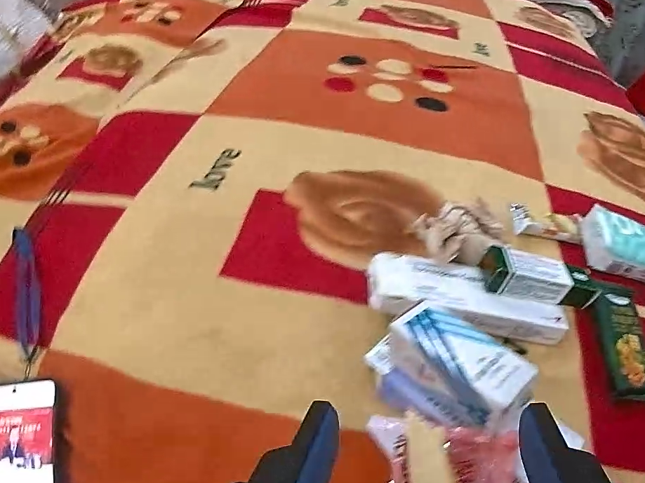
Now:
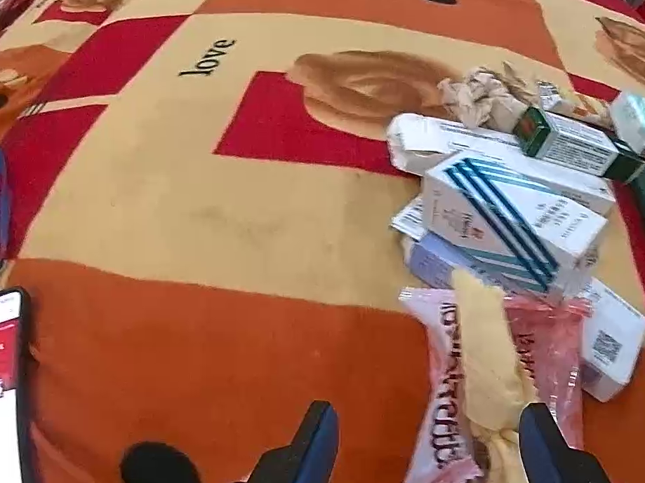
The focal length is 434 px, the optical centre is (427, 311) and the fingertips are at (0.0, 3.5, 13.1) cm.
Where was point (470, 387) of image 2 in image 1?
out of view
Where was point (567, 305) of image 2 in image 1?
[501, 439]
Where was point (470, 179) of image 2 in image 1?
[427, 332]
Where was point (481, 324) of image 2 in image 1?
[424, 457]
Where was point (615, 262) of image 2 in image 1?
[563, 384]
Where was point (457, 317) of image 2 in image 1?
[406, 451]
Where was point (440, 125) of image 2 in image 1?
[413, 264]
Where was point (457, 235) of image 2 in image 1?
[415, 375]
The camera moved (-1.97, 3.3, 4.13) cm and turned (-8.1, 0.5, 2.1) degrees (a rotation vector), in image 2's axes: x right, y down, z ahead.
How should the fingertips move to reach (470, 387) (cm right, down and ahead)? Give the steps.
In image 1: out of view, so can't triangulate
Estimated depth ≈ 13.8 cm
Right of the camera = (x - centre x) × depth / focal length = (470 - 427) × 13.8 / 434 = 1.4 cm
Down from the camera = (y - centre y) × depth / focal length = (387 - 311) × 13.8 / 434 = 2.4 cm
Offset = (right, down, depth) - fingertips = (1.4, 2.4, 13.8) - (0.0, 3.5, 13.1) = (1.4, -1.1, 0.7) cm
Between the fingers? maybe
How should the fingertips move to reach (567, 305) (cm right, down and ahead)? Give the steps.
In image 1: (501, 439)
Lens distortion: small
Without the rotation = (501, 439) rotated by (8.1, -0.5, -2.1) degrees = (498, 372)
Disparity in x = 498 - 567 = -69 px
Pixels from centre = 498 - 427 = 71 px
Depth = (focal length × move right - pixels from centre × move ahead) / disparity = (434 × (-1.97) - 71 × 4.13) / (-69) = (-854.98 - 293.23) / (-69) = -1148.21 / (-69) = 16.6 cm
Right of the camera ≈ 5.6 cm
Down from the camera ≈ -0.2 cm
Offset = (right, down, depth) - fingertips = (5.6, -0.2, 16.6) - (0.0, 3.5, 13.1) = (5.6, -3.7, 3.5) cm
Between the fingers? no
